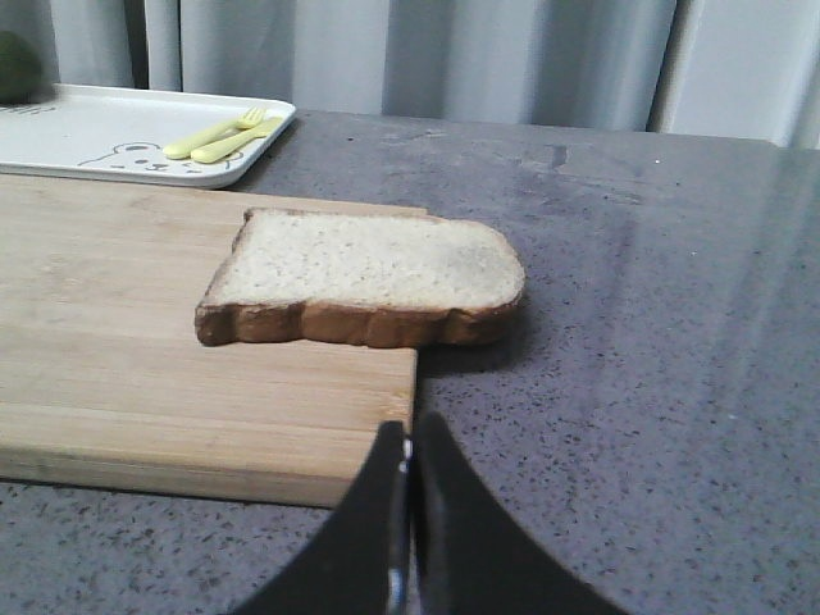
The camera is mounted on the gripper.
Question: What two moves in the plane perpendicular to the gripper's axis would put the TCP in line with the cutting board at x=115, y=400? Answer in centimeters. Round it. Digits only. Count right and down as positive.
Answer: [-10, 4]

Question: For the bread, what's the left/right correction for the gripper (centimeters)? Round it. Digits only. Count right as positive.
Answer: -2

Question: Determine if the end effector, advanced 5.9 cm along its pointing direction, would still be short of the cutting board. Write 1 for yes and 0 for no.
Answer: 1

